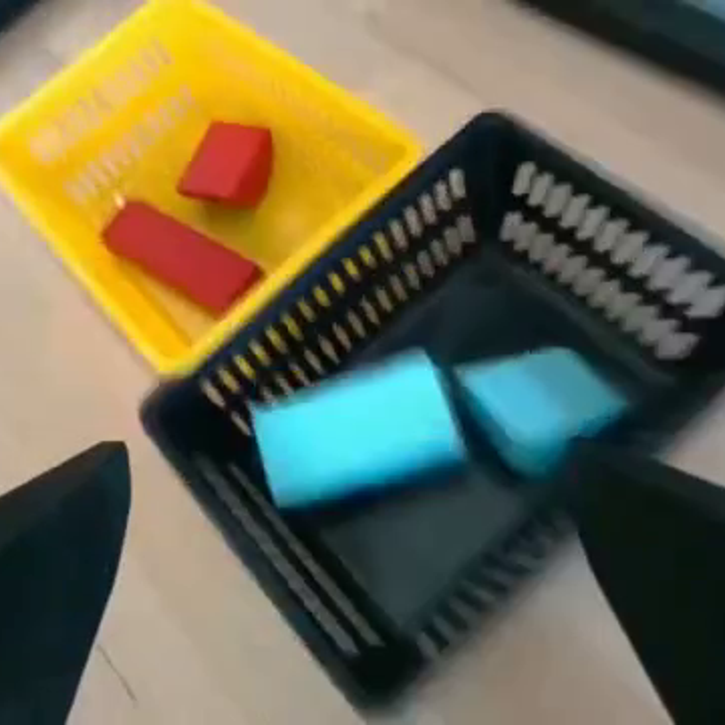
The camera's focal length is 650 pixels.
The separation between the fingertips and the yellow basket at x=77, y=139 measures 227 mm.
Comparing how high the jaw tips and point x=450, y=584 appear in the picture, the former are higher.
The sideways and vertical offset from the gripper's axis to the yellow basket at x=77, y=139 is 100 mm to the left and 45 mm up.
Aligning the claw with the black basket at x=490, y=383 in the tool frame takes 53 mm to the right and 23 mm down.
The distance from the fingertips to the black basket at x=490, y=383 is 108 mm.
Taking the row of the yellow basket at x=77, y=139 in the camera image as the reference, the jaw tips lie below it.
